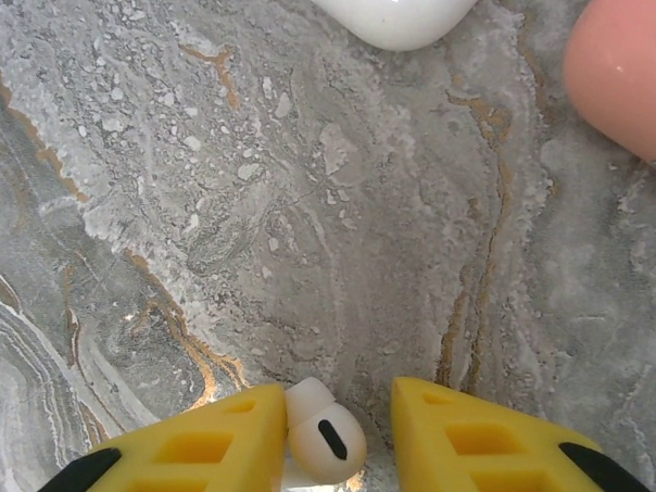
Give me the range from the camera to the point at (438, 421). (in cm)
7.1 centimeters
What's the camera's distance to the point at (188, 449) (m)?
0.073 meters
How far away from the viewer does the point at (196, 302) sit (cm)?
10.4 centimeters
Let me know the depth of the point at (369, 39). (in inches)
3.3 inches
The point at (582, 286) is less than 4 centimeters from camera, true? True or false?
false
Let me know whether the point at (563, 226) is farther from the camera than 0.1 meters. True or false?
false
